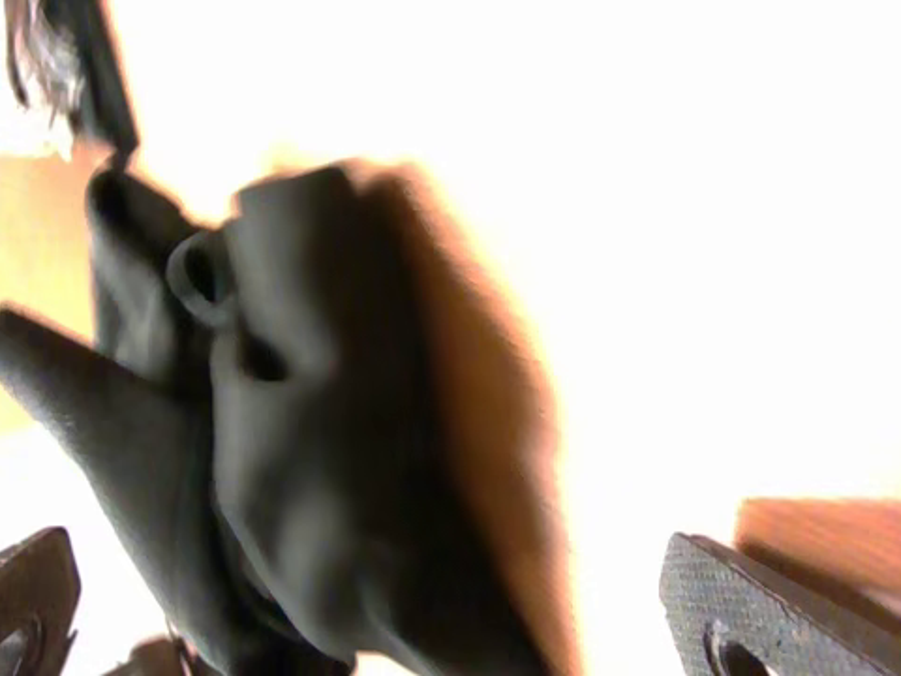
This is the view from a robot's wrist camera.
left/right shift for the dark fabric at x=248, y=430: Left: 1.2 inches
the dark fabric at x=248, y=430 observed depth: 5.3 inches
